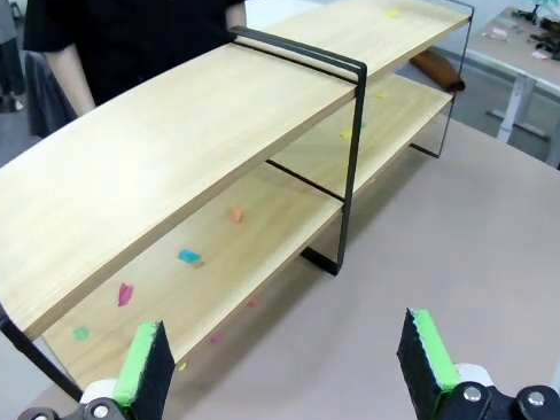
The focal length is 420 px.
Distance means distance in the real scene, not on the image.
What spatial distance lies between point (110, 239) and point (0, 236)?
0.344 ft

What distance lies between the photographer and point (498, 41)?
65.77 inches

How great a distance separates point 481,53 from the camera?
154.9 cm

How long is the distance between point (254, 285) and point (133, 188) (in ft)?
0.667

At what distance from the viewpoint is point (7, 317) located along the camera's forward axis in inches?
8.67

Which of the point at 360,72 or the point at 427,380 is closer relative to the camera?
the point at 427,380

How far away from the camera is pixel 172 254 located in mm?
503

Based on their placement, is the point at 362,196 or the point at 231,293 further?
the point at 362,196

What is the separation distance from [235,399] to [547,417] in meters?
0.513

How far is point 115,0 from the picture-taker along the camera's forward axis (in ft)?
2.367

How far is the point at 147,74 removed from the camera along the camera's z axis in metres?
0.861

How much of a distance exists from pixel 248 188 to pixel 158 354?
1.537ft

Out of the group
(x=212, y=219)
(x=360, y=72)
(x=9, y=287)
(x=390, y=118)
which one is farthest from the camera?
(x=390, y=118)

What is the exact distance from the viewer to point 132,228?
28.8 centimetres

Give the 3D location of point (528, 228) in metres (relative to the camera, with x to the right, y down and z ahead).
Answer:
(0.498, 0.035, 0.733)

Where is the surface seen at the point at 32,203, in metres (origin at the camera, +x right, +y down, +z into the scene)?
(-0.209, -0.007, 0.310)

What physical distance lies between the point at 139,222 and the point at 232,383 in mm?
344

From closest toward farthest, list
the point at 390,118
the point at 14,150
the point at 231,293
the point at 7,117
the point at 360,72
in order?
the point at 360,72
the point at 231,293
the point at 390,118
the point at 14,150
the point at 7,117

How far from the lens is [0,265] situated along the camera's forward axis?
26.4 cm

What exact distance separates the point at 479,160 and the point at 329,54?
60.3 cm

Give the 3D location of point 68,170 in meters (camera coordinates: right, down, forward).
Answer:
(-0.190, -0.036, 0.340)

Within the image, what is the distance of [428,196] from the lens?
799 millimetres
